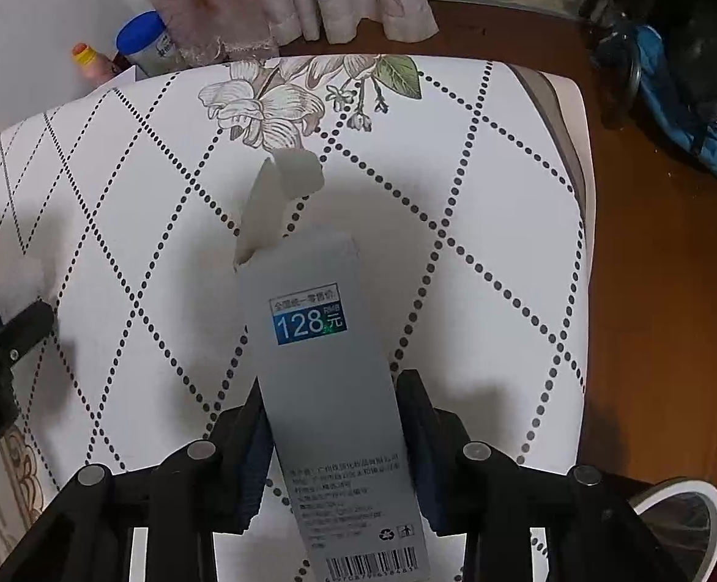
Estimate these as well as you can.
What's the as-the-crow-flies distance from the tabletop at (494, 210) to the surface at (234, 371) (m)? Return JSON.
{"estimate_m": 0.120}
Give me the depth of the tabletop at (494, 210). I need it in m. Return JSON.
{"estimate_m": 0.141}
Kindly provide the distance between the surface at (159, 198) and the grey carton at (326, 375). I need it in m. Return JSON.
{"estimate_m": 0.127}
distance from camera to the grey carton at (326, 375) (m)? Return JSON.
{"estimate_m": 0.097}
Measure the straight-line distance from the surface at (418, 301) to the surface at (448, 312). I need it in m. Return JSON.
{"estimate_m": 0.012}
